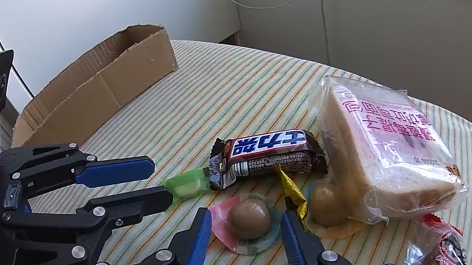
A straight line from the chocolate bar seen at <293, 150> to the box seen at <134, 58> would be 21.0 cm long.
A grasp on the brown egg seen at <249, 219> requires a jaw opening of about 2.7 cm.
